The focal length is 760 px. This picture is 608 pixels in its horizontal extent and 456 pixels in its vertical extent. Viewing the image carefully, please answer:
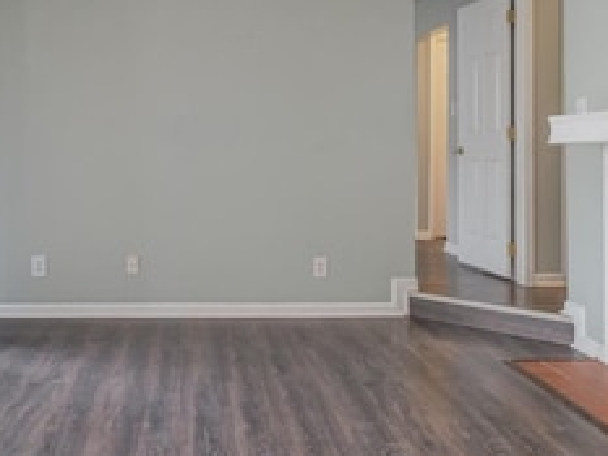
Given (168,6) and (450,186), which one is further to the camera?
(450,186)

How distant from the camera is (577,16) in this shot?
4198mm

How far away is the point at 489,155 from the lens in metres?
5.71

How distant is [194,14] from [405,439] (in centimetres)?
286

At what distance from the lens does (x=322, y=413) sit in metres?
3.27

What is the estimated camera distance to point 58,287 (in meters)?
4.72

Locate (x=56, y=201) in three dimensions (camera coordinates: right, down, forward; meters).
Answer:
(-1.57, -0.17, 4.66)

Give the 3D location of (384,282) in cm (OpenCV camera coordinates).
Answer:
(47, 32, 499)

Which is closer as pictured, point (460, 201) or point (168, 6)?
point (168, 6)

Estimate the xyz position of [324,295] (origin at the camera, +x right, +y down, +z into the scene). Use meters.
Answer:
(0.10, 0.40, 4.95)

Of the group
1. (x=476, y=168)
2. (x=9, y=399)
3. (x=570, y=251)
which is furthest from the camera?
(x=476, y=168)

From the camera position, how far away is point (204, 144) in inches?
187

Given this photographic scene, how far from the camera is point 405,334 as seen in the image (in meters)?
4.59

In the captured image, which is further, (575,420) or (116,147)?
(116,147)

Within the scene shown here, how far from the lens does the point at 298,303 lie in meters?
4.93

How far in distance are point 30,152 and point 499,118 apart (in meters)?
3.23

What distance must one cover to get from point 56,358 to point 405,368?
176 cm

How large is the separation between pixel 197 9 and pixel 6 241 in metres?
1.90

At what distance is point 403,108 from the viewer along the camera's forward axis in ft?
16.0

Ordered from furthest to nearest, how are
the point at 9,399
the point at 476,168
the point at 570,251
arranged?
the point at 476,168 → the point at 570,251 → the point at 9,399

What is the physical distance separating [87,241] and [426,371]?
218 centimetres

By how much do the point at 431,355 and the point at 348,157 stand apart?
1.36 m

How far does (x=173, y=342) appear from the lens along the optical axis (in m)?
4.27
